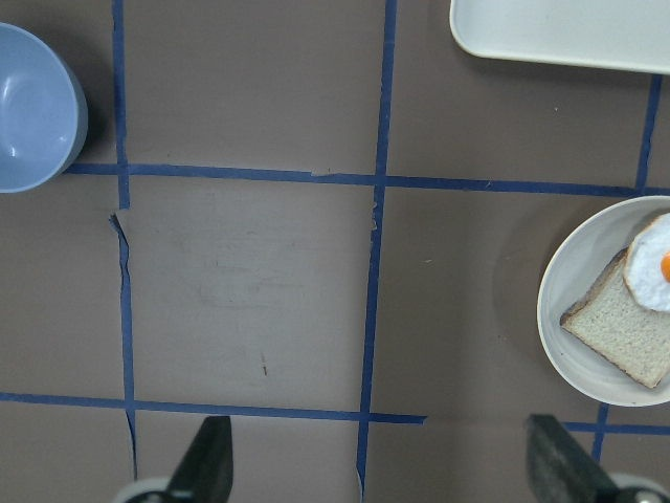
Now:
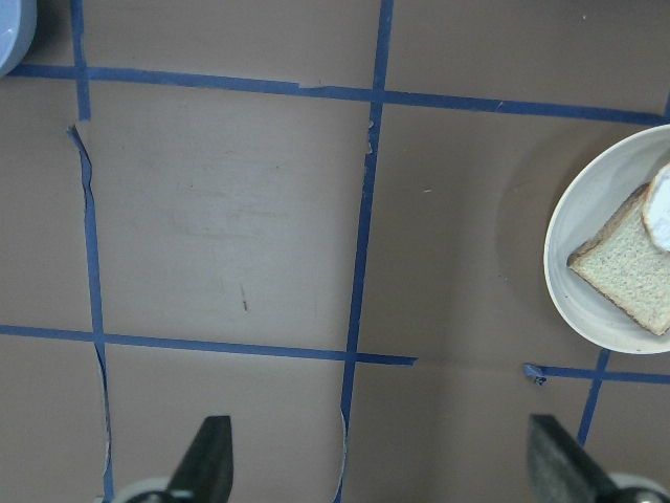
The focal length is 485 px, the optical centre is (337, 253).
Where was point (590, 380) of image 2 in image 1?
[593, 433]
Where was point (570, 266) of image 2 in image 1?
[562, 326]
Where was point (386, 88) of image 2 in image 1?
[388, 173]
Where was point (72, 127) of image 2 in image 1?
[113, 215]
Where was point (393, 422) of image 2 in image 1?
[407, 481]
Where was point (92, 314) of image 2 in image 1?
[124, 383]
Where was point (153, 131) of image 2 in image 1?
[184, 216]
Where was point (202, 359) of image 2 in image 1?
hidden
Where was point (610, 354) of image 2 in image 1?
[609, 408]
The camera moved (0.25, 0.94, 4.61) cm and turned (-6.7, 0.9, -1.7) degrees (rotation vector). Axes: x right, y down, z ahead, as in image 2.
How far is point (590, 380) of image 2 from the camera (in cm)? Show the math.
In image 1: (593, 433)
Lens distortion: small
Without the rotation = (593, 433) rotated by (6.7, -0.9, 1.7) degrees = (570, 377)
Disparity in x = 570 - 590 = -20 px
Pixels from centre = 570 - 337 = 233 px
Depth = (focal length * move right - pixels from centre * move ahead) / disparity = (485 * 0.25 - 233 * 4.61) / (-20) = (121.25 - 1074.13) / (-20) = -952.88 / (-20) = 47.6 cm
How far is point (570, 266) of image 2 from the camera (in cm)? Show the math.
In image 1: (562, 326)
Lens distortion: small
Without the rotation = (562, 326) rotated by (6.7, -0.9, 1.7) degrees = (549, 275)
Disparity in x = 549 - 570 = -21 px
Pixels from centre = 549 - 337 = 212 px
Depth = (focal length * move right - pixels from centre * move ahead) / disparity = (485 * 0.25 - 212 * 4.61) / (-21) = (121.25 - 977.32) / (-21) = -856.07 / (-21) = 40.8 cm
